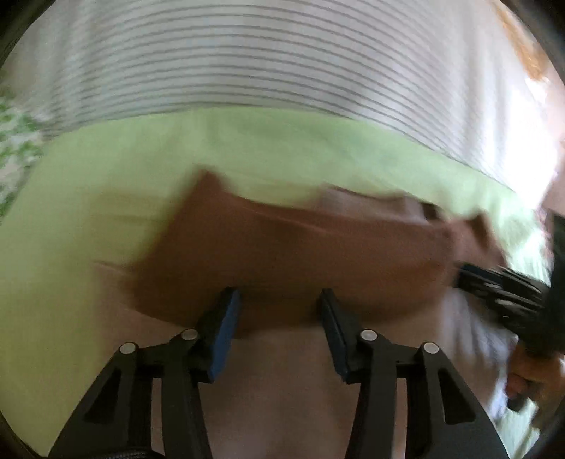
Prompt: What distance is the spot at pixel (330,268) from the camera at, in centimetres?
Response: 13.9

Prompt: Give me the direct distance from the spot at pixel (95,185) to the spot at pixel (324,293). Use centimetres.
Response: 21.1

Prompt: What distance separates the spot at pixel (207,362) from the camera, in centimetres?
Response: 6.8

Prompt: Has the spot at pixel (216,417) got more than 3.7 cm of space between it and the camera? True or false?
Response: true

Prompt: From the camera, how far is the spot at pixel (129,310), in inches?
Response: 4.5

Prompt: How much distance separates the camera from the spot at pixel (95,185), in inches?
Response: 5.7

